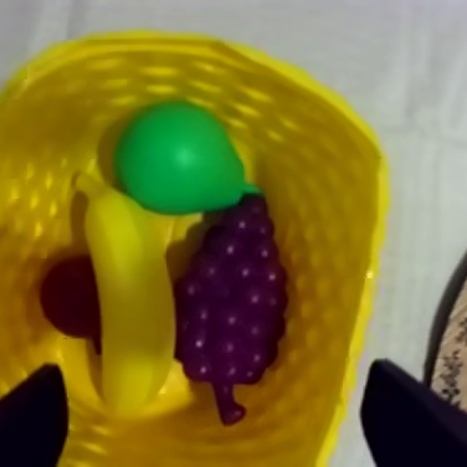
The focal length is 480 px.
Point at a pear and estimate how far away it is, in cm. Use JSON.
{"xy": [178, 155], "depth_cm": 25.9}
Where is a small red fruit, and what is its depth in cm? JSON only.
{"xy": [70, 299], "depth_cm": 27.3}
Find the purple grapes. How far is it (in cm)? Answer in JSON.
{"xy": [234, 304], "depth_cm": 27.1}
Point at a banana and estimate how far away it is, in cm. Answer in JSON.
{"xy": [128, 299], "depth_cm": 24.6}
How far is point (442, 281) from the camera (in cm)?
32.9
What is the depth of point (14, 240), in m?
0.248
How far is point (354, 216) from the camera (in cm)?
23.4
